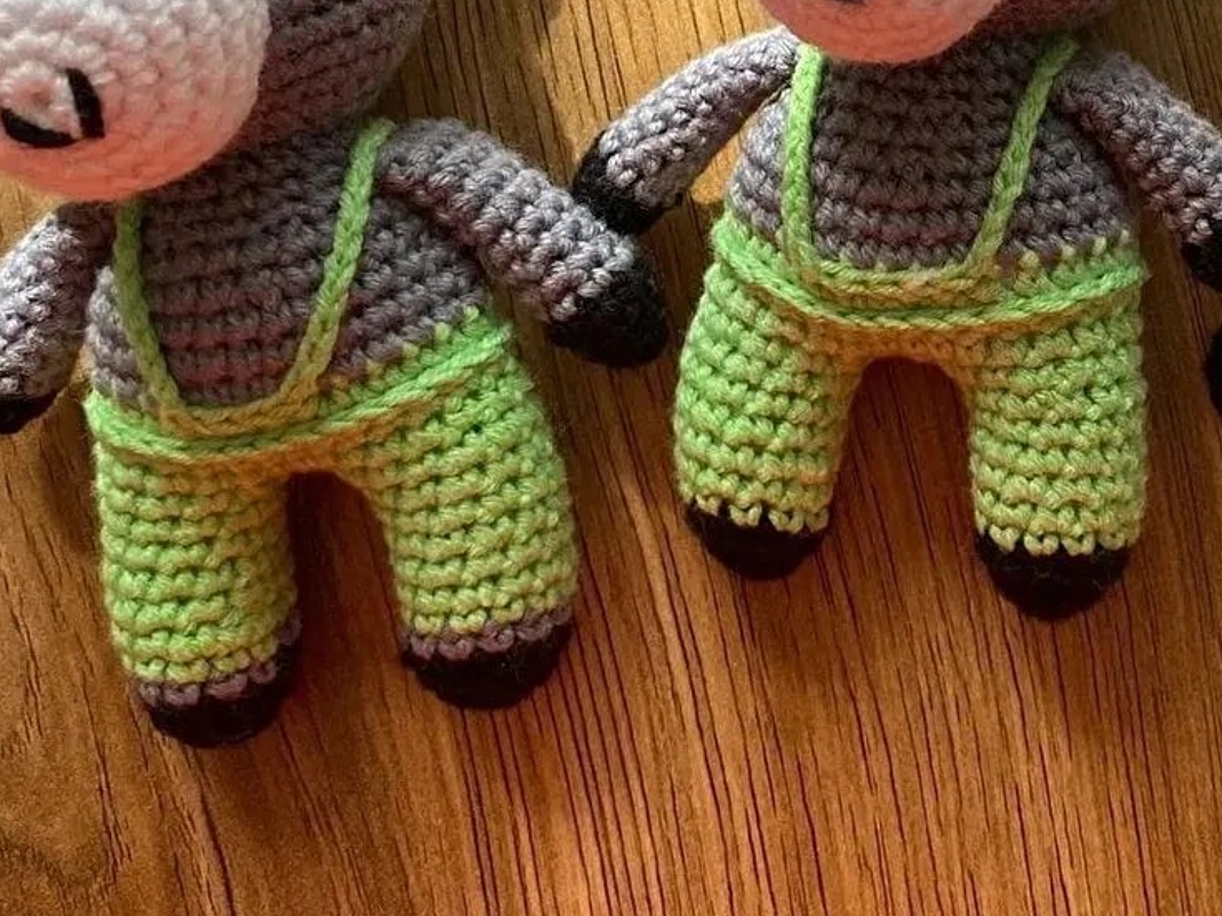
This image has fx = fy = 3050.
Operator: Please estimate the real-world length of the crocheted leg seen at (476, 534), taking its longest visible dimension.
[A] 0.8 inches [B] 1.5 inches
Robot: B
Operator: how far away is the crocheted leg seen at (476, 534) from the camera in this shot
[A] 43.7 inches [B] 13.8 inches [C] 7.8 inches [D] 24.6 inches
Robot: B
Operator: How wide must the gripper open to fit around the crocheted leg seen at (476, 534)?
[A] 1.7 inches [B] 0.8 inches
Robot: B
